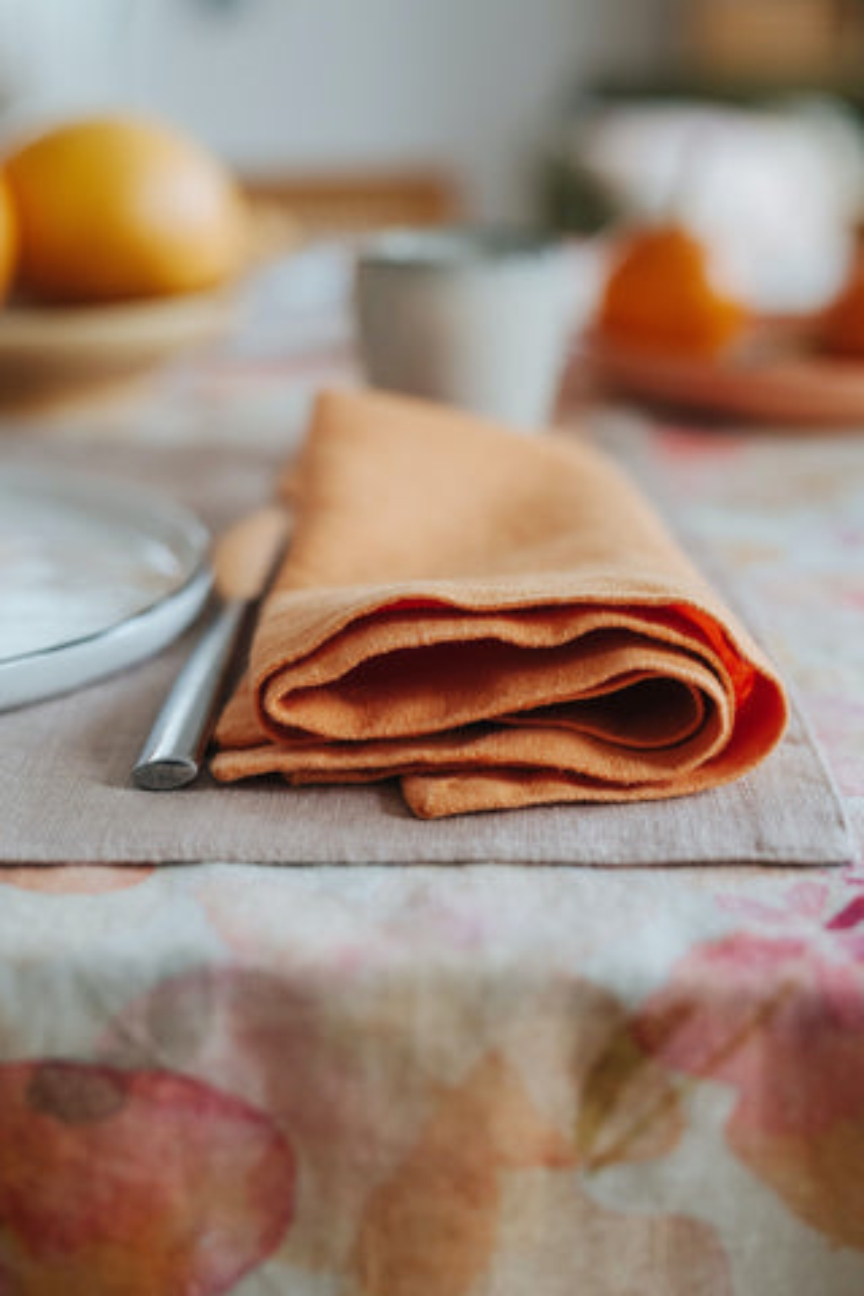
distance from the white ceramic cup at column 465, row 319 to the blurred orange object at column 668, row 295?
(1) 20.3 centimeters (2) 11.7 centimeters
(2) 11.7 centimeters
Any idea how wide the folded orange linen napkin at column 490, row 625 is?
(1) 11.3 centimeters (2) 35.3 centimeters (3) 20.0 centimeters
(1) 11.3 centimeters
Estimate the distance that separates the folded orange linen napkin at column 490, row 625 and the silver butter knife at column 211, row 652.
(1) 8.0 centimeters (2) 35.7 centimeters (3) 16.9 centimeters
(1) 8.0 centimeters
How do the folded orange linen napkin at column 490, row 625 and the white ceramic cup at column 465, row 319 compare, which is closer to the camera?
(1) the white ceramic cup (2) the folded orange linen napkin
(2) the folded orange linen napkin
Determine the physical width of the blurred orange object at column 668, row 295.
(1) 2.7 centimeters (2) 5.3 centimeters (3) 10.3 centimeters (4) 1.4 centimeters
(2) 5.3 centimeters
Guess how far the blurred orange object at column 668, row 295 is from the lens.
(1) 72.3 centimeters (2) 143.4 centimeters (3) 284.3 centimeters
(1) 72.3 centimeters
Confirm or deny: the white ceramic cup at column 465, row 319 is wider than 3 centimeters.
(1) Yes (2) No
(1) Yes
